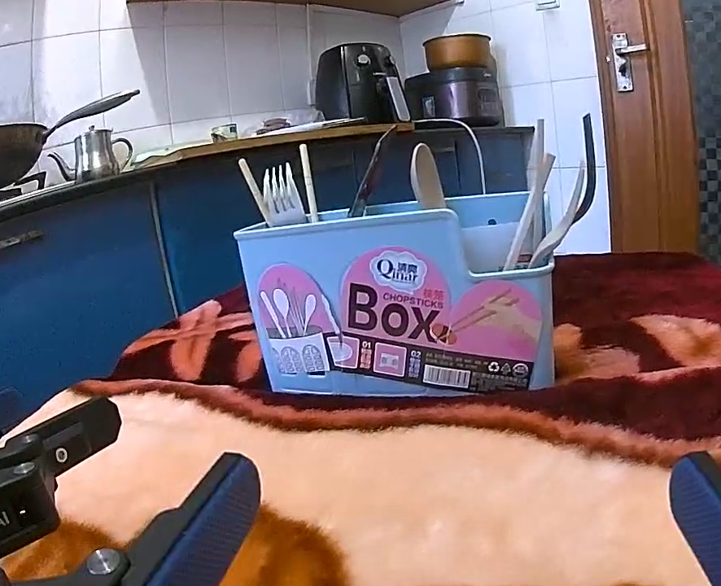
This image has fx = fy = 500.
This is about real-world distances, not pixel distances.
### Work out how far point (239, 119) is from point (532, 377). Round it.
136 centimetres

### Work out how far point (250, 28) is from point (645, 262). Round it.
138 centimetres

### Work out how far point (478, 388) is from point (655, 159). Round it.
128 centimetres

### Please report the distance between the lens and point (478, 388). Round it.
It's about 28 centimetres away.

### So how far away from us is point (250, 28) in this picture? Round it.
Somewhere near 139 centimetres.

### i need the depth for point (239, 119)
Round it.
Close to 141 centimetres.

